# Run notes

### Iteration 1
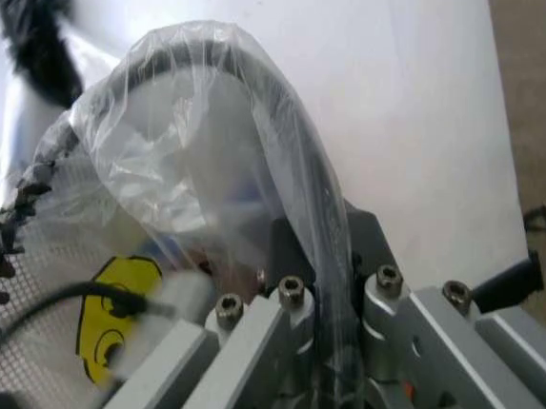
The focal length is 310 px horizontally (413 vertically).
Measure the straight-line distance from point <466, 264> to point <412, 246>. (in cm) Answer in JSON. {"result_cm": 9.7}

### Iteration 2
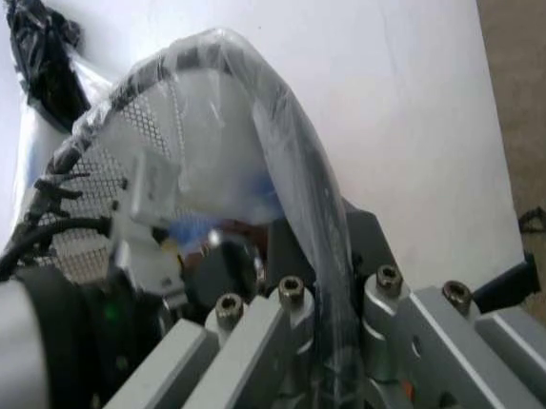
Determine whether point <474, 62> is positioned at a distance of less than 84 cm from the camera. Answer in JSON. {"result": true}
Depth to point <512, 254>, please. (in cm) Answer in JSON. {"result_cm": 49.2}

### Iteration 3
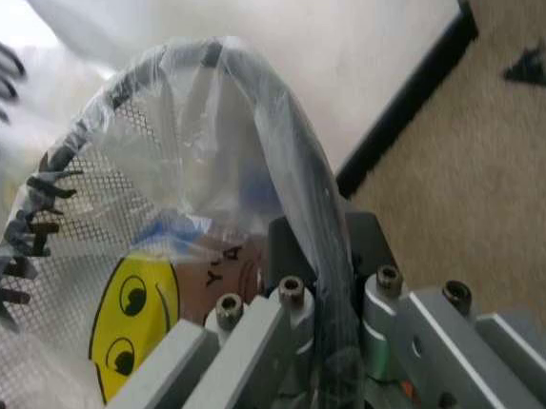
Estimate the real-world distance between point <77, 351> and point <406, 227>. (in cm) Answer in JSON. {"result_cm": 40.4}

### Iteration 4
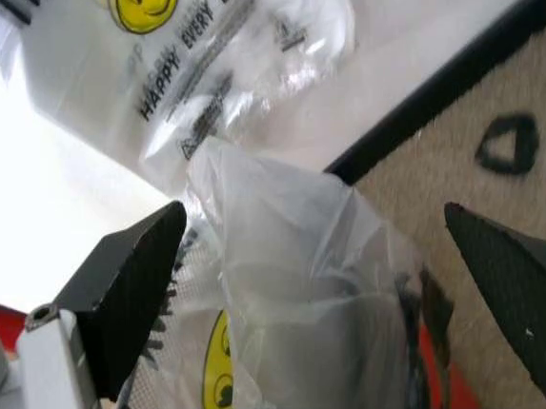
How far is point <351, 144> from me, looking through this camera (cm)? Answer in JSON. {"result_cm": 47.2}
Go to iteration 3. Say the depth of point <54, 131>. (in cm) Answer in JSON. {"result_cm": 33.2}
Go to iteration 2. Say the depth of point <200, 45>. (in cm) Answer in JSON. {"result_cm": 12.1}
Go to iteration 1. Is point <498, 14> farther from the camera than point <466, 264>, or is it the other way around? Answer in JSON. {"result": "point <498, 14>"}
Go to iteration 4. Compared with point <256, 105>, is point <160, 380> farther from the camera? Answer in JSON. {"result": false}
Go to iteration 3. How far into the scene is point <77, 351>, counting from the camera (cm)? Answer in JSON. {"result_cm": 19.1}
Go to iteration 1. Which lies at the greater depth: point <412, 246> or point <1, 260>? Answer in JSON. {"result": "point <412, 246>"}
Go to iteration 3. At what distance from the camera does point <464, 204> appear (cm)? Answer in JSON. {"result_cm": 39.6}
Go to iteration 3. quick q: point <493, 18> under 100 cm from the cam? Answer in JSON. {"result": true}
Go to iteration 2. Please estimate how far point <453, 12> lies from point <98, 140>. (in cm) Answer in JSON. {"result_cm": 43.5}
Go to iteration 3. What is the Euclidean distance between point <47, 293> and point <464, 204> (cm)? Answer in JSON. {"result_cm": 44.0}
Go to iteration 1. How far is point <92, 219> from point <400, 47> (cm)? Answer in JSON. {"result_cm": 37.7}
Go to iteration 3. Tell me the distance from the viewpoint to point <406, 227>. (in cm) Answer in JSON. {"result_cm": 44.3}
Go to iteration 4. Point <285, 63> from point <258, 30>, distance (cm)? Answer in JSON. {"result_cm": 3.9}
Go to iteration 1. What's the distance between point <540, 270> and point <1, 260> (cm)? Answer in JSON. {"result_cm": 66.5}
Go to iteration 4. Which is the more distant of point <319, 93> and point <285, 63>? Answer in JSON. {"result": "point <319, 93>"}
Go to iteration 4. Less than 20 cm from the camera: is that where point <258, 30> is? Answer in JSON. {"result": false}
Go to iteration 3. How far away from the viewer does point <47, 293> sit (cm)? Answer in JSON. {"result_cm": 18.7}
